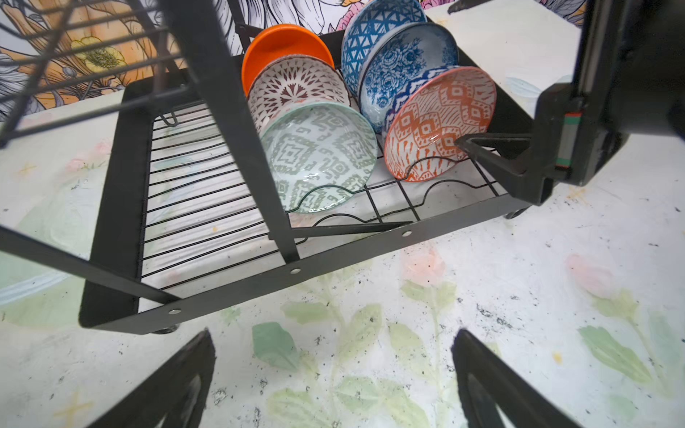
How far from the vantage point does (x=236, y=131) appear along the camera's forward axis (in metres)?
0.082

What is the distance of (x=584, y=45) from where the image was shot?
0.122 m

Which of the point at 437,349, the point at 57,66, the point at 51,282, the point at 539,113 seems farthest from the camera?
the point at 57,66

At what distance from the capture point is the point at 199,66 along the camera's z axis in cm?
6.3

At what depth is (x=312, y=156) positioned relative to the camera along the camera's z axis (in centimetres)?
27.6

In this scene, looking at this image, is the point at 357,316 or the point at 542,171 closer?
the point at 542,171

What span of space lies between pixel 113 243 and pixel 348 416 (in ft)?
0.841

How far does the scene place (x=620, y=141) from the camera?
0.159m

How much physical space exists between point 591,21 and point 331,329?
0.819 ft

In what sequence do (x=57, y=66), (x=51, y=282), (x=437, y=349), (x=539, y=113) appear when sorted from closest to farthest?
(x=539, y=113), (x=437, y=349), (x=51, y=282), (x=57, y=66)

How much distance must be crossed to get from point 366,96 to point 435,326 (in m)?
0.259

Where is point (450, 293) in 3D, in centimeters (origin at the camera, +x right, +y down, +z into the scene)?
(10.3, 7.1, 24.1)

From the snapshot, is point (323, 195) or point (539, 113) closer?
point (539, 113)

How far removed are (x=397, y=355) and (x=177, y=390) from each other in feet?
0.613

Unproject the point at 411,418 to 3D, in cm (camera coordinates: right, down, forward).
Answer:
(5.4, 15.1, 19.9)

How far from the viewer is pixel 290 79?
0.244 m

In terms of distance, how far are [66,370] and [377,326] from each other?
0.284 m

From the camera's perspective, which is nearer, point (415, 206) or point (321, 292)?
point (321, 292)

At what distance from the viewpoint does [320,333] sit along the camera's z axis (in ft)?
0.745

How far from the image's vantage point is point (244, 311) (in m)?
0.237

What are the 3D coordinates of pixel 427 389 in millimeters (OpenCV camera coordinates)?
(70, 135, 208)

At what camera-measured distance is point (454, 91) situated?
0.793 ft

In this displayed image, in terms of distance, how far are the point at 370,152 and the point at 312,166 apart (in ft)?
0.228
